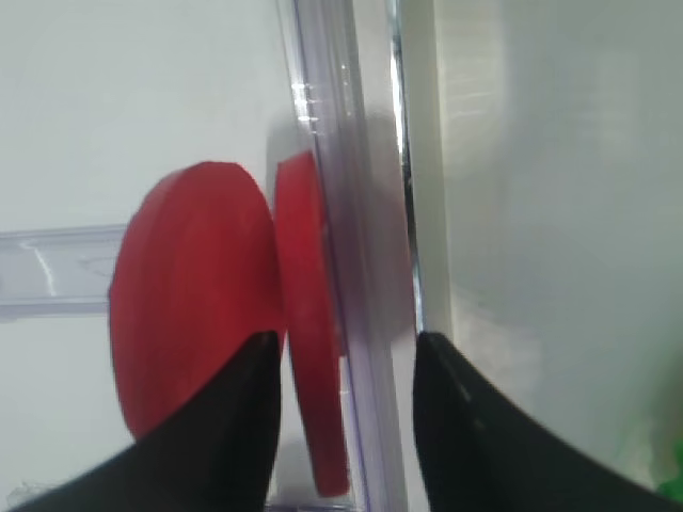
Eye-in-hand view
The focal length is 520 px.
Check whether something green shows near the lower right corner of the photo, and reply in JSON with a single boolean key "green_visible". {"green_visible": true}
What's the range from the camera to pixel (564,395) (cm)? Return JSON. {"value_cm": 17.8}
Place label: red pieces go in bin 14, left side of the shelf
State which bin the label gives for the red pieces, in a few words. Bin 14
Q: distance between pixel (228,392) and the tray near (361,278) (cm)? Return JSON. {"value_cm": 9.3}
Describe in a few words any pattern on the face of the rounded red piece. Plain solid red, no pattern
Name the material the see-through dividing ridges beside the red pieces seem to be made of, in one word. Plastic
